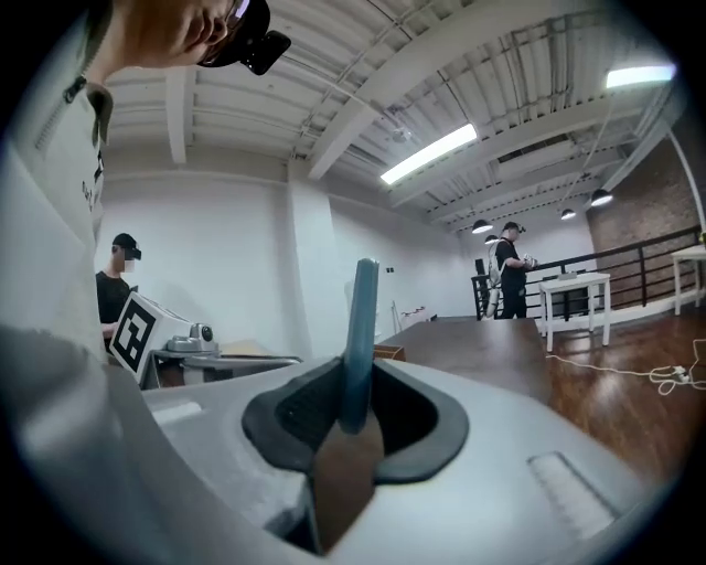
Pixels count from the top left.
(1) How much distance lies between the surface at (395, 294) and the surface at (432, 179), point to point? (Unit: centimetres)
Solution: About 217 cm
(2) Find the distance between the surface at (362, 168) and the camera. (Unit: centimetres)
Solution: About 238 cm
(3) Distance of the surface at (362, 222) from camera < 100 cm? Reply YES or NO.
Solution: NO
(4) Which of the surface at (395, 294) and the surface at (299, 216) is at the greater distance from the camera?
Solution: The surface at (395, 294)
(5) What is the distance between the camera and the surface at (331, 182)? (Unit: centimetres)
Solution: About 238 cm
